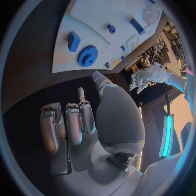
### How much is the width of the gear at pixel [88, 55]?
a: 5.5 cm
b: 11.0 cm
a

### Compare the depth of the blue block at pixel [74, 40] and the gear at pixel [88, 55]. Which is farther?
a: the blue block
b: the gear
b

